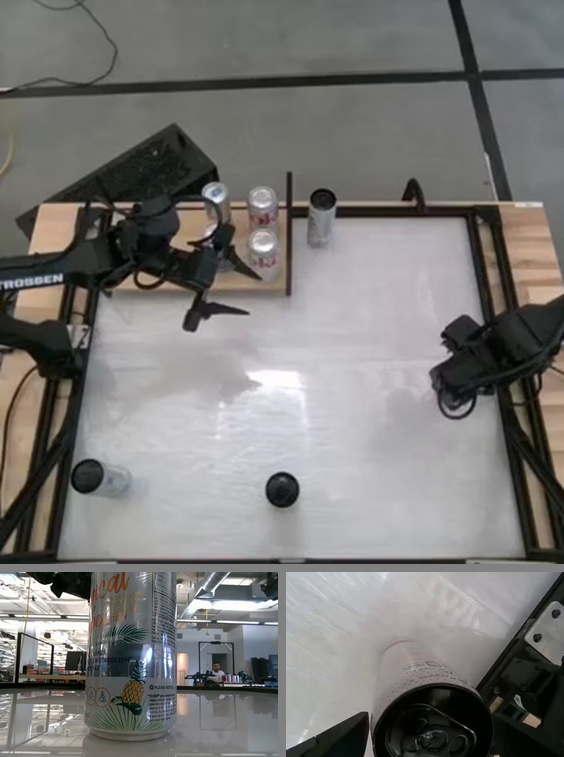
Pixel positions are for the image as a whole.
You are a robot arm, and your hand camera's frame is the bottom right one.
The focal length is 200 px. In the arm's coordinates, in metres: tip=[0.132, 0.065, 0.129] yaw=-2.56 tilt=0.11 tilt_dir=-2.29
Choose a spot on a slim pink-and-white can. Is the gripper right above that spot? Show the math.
Slim pink-and-white can: at (416, 666)
Where the gripper would land: (432, 720)
Gap right in the picture ≈ -0.009 m
Gap up in the picture ≈ 0.030 m
Picture right, in the arm's axes = (cos(yaw), sin(yaw)) = (cos(-2.56), sin(-2.56)) = (-0.836, -0.549)
Picture up, in the arm's axes = (-sin(yaw), cos(yaw)) = (0.549, -0.836)
Move = gap right × picture right + gap up × picture up = -0.009 × (-0.836, -0.549) + 0.030 × (0.549, -0.836) = (0.024, -0.020) m
New position = tip + move = (0.132, 0.065) + (0.024, -0.020) = (0.156, 0.045) m
Distance to move = √(0.024² + (-0.020)²) = 0.031 m
Lined up (within 0.02 m)? 0.031 ≥ 0.02, so no
